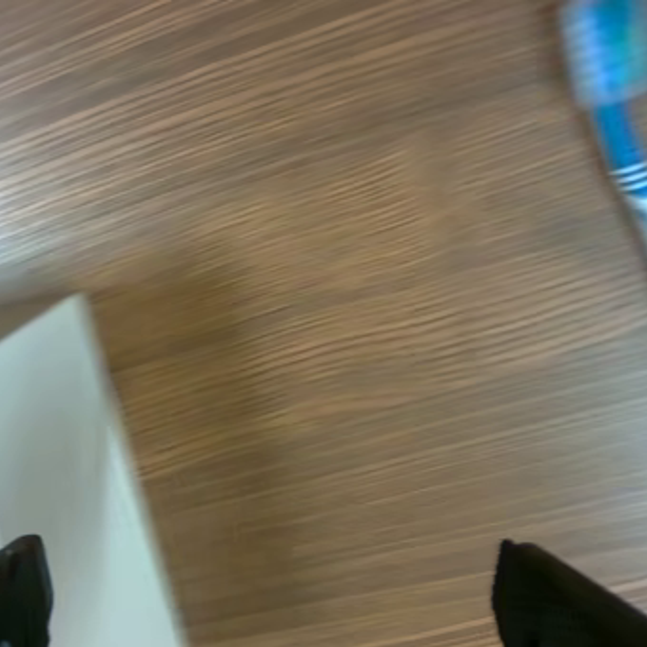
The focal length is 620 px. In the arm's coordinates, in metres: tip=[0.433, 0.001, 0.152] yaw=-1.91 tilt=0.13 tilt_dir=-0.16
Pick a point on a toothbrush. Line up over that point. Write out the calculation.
Toothbrush: pixel (617, 31)
Going straight down, the gripper lands at: (298, 311)
Error right in the picture ≈ 0.105 m
Error up in the picture ≈ 0.101 m
Picture right, in the arm's axes = (cos(yaw), sin(yaw)) = (cos(-1.91), sin(-1.91)) = (-0.333, -0.943)
Picture up, in the arm's axes = (-sin(yaw), cos(yaw)) = (0.943, -0.333)
Move = error right × picture right + error up × picture up = 0.105 × (-0.333, -0.943) + 0.101 × (0.943, -0.333) = (0.060, -0.133) m
Target = tip + move = (0.433, 0.001) + (0.060, -0.133) = (0.493, -0.132) m
Distance to move = √(0.060² + (-0.133)²) = 0.146 m
Already lined up (within 0.02 m)? 0.146 ≥ 0.02, so no
